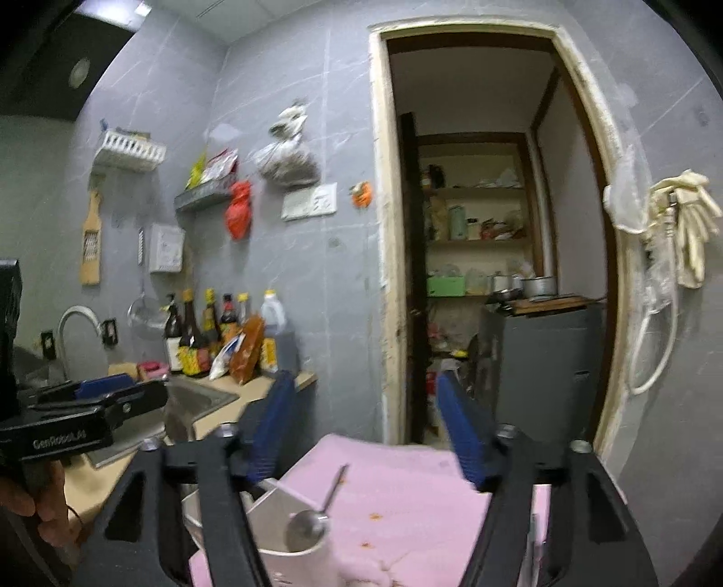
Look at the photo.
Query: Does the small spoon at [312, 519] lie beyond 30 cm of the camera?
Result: no
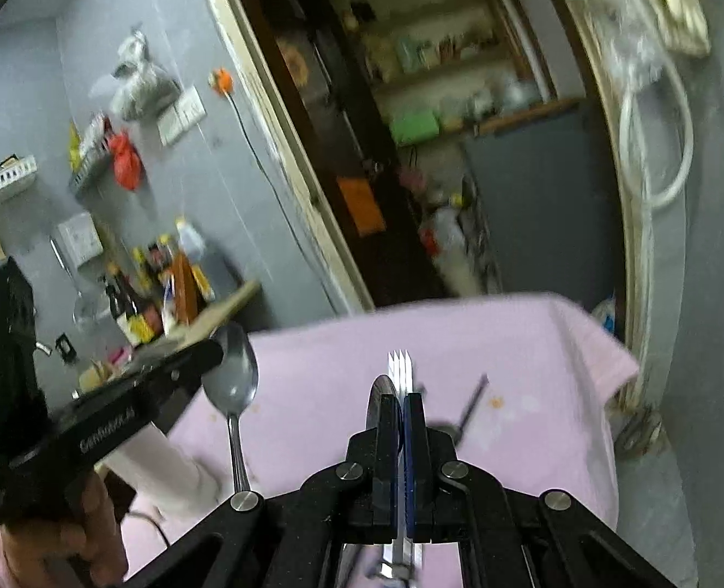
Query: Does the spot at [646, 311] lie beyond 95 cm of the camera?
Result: no
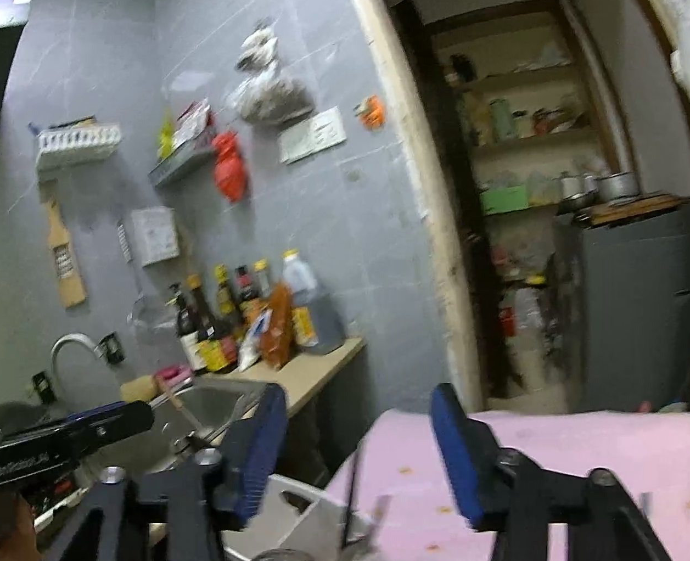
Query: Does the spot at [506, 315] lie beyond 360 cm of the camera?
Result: no
